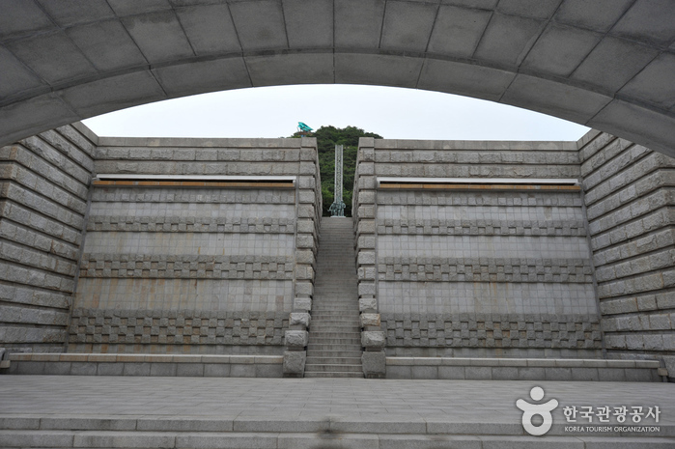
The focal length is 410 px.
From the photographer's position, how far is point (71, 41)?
14.1 ft

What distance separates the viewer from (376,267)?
1439 centimetres

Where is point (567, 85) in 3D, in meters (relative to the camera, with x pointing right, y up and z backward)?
(2.74, 1.65, -4.83)

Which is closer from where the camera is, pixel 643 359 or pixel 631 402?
pixel 631 402

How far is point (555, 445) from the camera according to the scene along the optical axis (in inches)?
175

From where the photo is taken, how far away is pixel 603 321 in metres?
13.6

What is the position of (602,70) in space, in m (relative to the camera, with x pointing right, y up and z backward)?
(2.97, 1.74, -4.56)

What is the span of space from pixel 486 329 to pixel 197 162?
1200 centimetres

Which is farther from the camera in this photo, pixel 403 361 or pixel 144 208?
pixel 144 208

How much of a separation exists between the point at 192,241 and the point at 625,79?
13.3 meters

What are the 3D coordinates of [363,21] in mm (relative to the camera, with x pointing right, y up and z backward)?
(291, 2263, -4527)

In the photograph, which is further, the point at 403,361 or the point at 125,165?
the point at 125,165

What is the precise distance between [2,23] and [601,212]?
52.8 feet

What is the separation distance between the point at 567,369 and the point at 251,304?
9.66m

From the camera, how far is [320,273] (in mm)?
16234

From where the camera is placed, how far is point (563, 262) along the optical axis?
14.3m

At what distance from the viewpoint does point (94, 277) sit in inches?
559

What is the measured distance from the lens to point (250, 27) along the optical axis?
451 cm

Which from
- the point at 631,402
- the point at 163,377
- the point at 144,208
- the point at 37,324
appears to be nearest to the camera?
the point at 631,402

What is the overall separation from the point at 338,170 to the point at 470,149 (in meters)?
23.2

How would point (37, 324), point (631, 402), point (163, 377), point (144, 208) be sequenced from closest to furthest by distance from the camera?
point (631, 402) < point (163, 377) < point (37, 324) < point (144, 208)

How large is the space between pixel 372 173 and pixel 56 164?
1081 centimetres

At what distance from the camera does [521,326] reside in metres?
13.7
